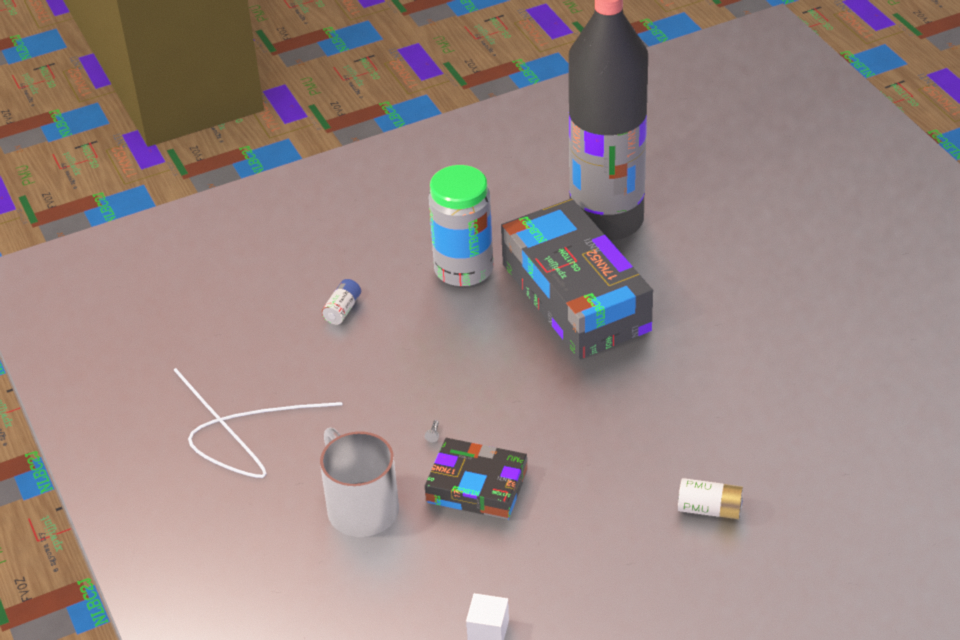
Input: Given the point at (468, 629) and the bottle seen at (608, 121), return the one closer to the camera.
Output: The point at (468, 629).
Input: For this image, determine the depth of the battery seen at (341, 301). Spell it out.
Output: Two hundred six centimetres.
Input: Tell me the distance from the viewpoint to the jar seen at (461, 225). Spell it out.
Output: Two hundred three centimetres.
